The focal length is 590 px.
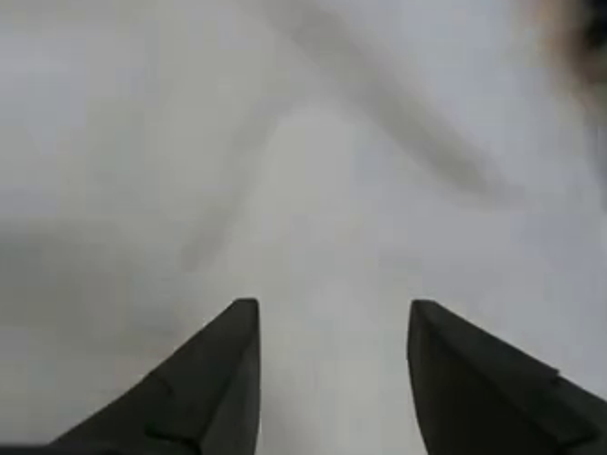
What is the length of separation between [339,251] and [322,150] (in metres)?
0.05

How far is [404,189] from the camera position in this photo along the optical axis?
0.30 m

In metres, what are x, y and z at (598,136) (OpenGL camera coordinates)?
(0.240, 0.075, -0.483)

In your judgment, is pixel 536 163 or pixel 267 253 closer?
pixel 267 253

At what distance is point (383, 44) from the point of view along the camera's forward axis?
0.34 m

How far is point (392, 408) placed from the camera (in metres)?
0.24

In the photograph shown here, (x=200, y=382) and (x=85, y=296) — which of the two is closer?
(x=200, y=382)

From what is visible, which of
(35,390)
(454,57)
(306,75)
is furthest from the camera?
(454,57)

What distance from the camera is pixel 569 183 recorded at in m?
0.41

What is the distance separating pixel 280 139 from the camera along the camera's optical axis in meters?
0.26

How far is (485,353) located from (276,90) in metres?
0.20

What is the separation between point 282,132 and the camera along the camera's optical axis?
10.20 inches

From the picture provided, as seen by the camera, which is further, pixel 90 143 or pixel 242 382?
pixel 90 143

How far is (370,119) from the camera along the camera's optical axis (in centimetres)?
30.2

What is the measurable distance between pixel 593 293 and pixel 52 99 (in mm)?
330

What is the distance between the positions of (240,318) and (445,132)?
272mm

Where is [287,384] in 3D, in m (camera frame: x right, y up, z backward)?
(-0.006, -0.056, -0.211)

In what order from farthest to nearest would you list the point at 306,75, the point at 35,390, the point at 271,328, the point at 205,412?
1. the point at 306,75
2. the point at 271,328
3. the point at 35,390
4. the point at 205,412

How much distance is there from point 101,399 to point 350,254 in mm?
121

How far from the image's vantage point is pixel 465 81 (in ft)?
1.24

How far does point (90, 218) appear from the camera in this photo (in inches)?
7.50

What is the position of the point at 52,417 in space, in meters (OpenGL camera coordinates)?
(-0.069, -0.052, -0.161)

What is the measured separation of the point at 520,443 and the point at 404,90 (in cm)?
28.6
